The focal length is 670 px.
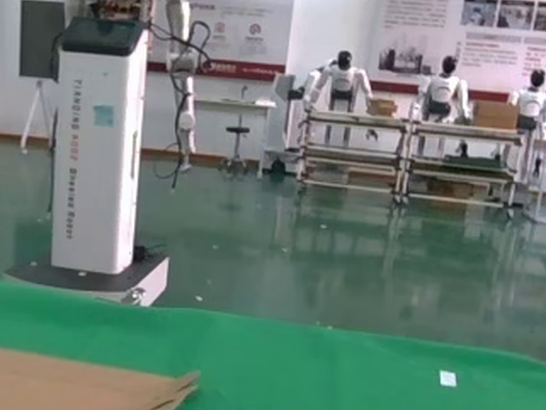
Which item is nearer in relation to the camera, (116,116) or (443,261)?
(116,116)

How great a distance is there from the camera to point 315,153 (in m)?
6.299

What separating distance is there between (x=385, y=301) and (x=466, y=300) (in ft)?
1.626

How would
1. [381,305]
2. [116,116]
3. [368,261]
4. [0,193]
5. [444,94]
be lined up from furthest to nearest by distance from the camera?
[444,94] > [0,193] > [368,261] > [381,305] > [116,116]

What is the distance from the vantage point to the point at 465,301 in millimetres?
3643

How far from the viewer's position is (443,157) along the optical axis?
6229 mm

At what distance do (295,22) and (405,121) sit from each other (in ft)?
4.802

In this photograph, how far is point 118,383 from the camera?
0.601 meters

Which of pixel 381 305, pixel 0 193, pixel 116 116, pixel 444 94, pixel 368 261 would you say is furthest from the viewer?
pixel 444 94

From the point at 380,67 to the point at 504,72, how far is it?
1127mm

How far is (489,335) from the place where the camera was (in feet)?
10.448

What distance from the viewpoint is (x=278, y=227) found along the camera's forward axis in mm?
4812

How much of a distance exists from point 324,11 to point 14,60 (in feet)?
10.422

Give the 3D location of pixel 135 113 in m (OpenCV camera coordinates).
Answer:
(-0.534, -0.352, 2.572)

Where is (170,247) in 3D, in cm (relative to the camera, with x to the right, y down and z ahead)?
(-63.1, 26.3, 406.4)

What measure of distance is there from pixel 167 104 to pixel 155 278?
150.57 inches

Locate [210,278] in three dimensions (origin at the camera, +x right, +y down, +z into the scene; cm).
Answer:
(-34.2, 39.4, 355.4)

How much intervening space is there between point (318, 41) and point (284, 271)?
134.81 inches

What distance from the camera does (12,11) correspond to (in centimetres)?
680.2

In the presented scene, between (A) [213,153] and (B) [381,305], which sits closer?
(B) [381,305]

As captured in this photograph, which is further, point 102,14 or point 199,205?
point 199,205

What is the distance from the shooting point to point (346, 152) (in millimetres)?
6275

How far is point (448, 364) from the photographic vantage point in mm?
739
